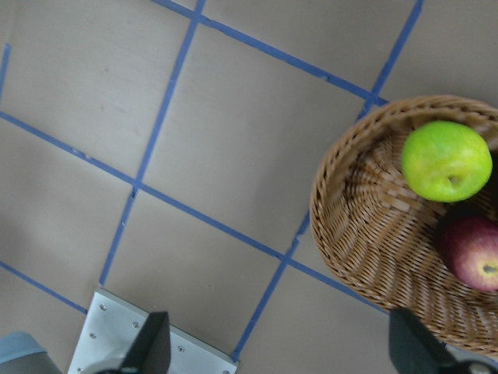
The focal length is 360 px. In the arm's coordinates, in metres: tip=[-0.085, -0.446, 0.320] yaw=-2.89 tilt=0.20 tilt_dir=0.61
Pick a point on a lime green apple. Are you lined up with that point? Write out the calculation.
Lime green apple: pixel (447, 164)
Spot straight below the gripper: (307, 185)
Gap right in the image ≈ 0.138 m
Gap up in the image ≈ 0.041 m
Image right, in the arm's axes = (cos(yaw), sin(yaw)) = (cos(-2.89), sin(-2.89)) = (-0.969, -0.249)
Image up, in the arm's axes = (-sin(yaw), cos(yaw)) = (0.249, -0.969)
Move = gap right × image right + gap up × image up = 0.138 × (-0.969, -0.249) + 0.041 × (0.249, -0.969) = (-0.124, -0.074) m
Goal = tip + move = (-0.085, -0.446) + (-0.124, -0.074) = (-0.209, -0.520) m
Length of the move = √((-0.124)² + (-0.074)²) = 0.144 m
Lined up (within 0.02 m)? 0.144 ≥ 0.02, so no
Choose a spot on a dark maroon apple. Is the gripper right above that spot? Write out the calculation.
Dark maroon apple: pixel (468, 247)
Spot straight below the gripper: (307, 185)
Gap right in the image ≈ 0.173 m
Gap up in the image ≈ -0.052 m
Image right, in the arm's axes = (cos(yaw), sin(yaw)) = (cos(-2.89), sin(-2.89)) = (-0.969, -0.249)
Image up, in the arm's axes = (-sin(yaw), cos(yaw)) = (0.249, -0.969)
Move = gap right × image right + gap up × image up = 0.173 × (-0.969, -0.249) + (-0.052) × (0.249, -0.969) = (-0.181, 0.007) m
Goal = tip + move = (-0.085, -0.446) + (-0.181, 0.007) = (-0.266, -0.439) m
Length of the move = √((-0.181)² + 0.007²) = 0.181 m
Lined up (within 0.02 m)? 0.181 ≥ 0.02, so no
